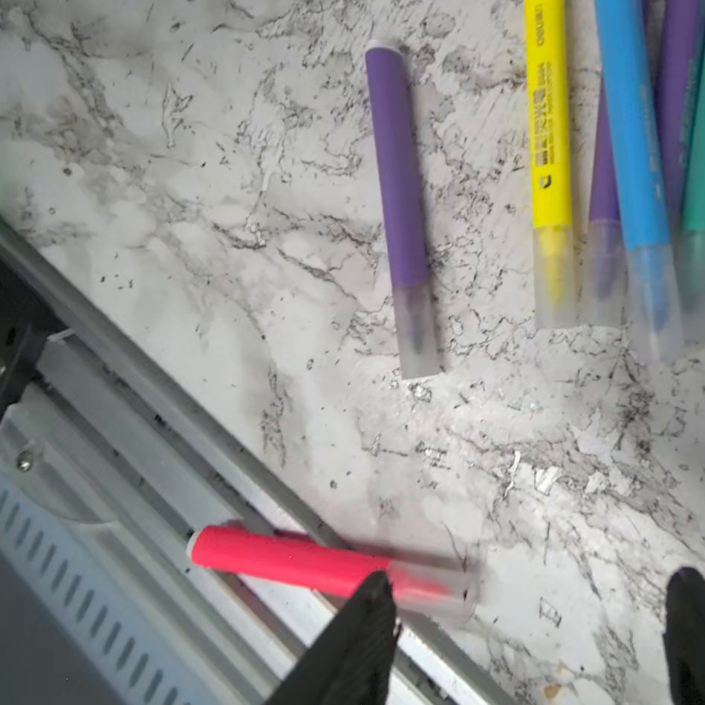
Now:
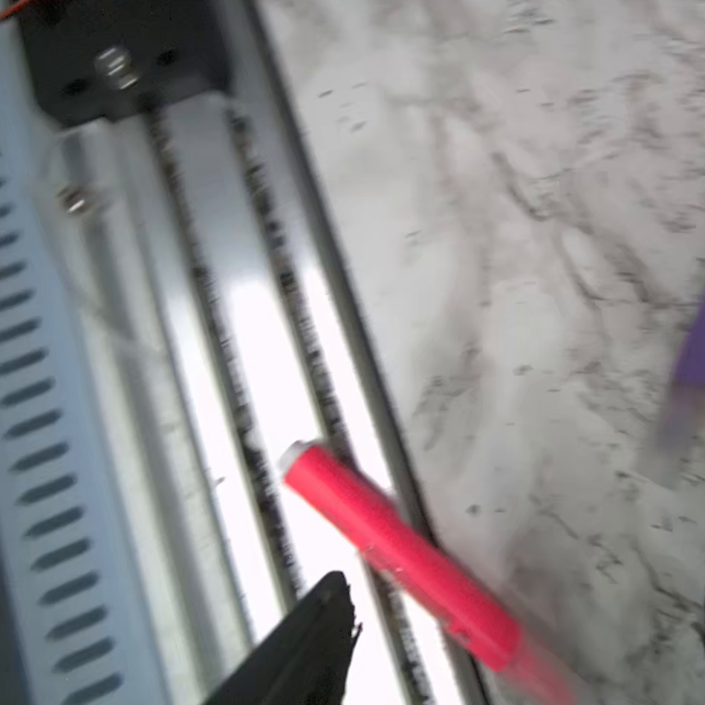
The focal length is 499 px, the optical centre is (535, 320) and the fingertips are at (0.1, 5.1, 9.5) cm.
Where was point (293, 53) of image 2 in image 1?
[74, 267]
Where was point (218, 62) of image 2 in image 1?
[41, 312]
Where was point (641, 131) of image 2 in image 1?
[290, 117]
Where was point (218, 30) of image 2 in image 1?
[33, 290]
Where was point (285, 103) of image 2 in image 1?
[89, 304]
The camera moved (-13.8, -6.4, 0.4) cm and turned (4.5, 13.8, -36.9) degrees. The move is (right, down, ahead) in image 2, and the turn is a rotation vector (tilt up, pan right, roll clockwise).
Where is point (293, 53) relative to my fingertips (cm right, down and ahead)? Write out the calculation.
Match in image 1: (74, 267)
Lens distortion: small
Without the rotation = (74, 267) rotated by (-4.5, -13.8, 36.9) degrees = (-24, -81)
Disparity in x = -24 - 293 = -317 px
Pixels from centre = -24 - 535 = -559 px
Depth = (focal length * move right - pixels from centre * move ahead) / disparity = (499 * (-13.8) - (-559) * 0.4) / (-317) = (-6886.2 - (-223.6)) / (-317) = -6662.6 / (-317) = 21.0 cm
Right of the camera ≈ -10.2 cm
Down from the camera ≈ -10.5 cm
Offset = (right, down, depth) - fingertips = (-10.2, -10.5, 21.0) - (0.1, 5.1, 9.5) = (-10.3, -15.6, 11.5) cm
Between the fingers? no
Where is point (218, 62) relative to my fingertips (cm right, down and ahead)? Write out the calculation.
Match in image 1: (41, 312)
Lens distortion: small
Without the rotation = (41, 312) rotated by (-4.5, -13.8, 36.9) degrees = (-110, -74)
Disparity in x = -110 - 218 = -328 px
Pixels from centre = -110 - 535 = -645 px
Depth = (focal length * move right - pixels from centre * move ahead) / disparity = (499 * (-13.8) - (-645) * 0.4) / (-328) = (-6886.2 - (-258)) / (-328) = -6628.2 / (-328) = 20.2 cm
Right of the camera ≈ -12.8 cm
Down from the camera ≈ -9.7 cm
Offset = (right, down, depth) - fingertips = (-12.8, -9.7, 20.2) - (0.1, 5.1, 9.5) = (-12.9, -14.8, 10.7) cm
Between the fingers? no
